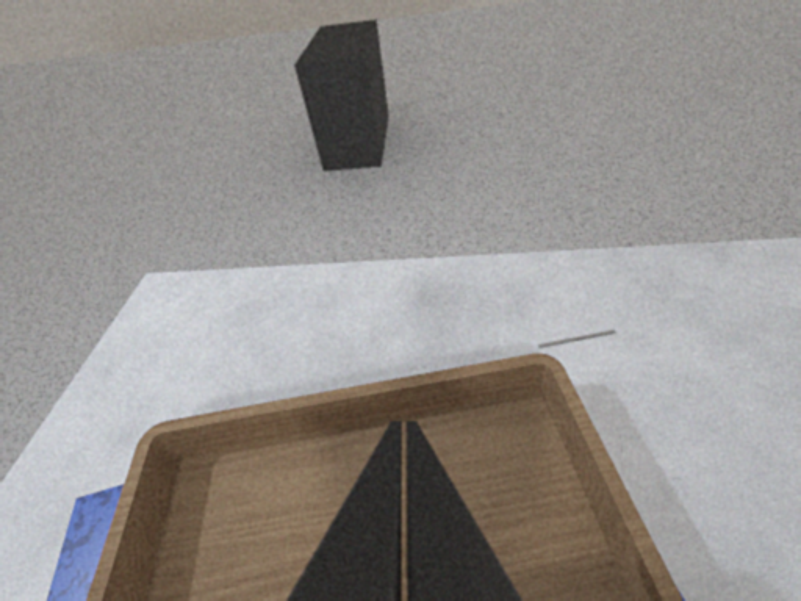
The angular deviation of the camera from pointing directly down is 44 deg.
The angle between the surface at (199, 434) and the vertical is 1 deg.
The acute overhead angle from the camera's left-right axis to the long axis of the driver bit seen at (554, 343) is 9 deg.
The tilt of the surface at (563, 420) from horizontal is 90 deg.
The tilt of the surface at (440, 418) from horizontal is 1 deg.
